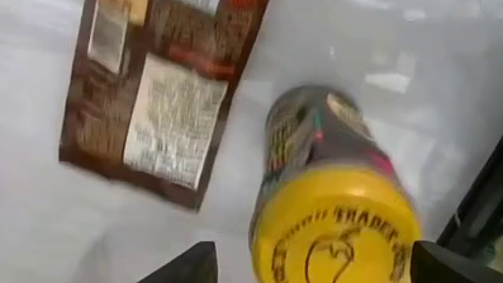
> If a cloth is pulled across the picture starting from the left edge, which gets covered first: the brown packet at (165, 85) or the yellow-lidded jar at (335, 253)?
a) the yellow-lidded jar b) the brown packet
b) the brown packet
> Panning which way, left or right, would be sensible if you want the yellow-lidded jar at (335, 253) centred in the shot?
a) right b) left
a) right
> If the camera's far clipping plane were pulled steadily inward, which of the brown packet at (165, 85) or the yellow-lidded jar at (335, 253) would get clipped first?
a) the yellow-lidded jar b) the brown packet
b) the brown packet
